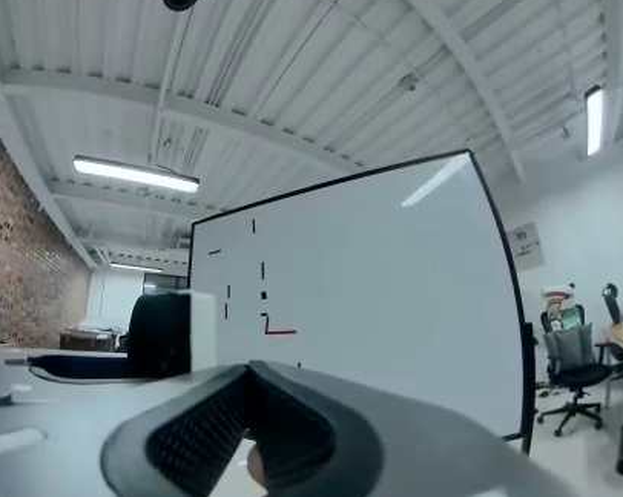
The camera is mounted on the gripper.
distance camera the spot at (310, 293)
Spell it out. Seventy-eight centimetres.
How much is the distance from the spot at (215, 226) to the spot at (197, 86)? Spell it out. One hundred thirty-two centimetres.
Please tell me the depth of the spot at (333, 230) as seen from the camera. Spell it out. Eighty-two centimetres.
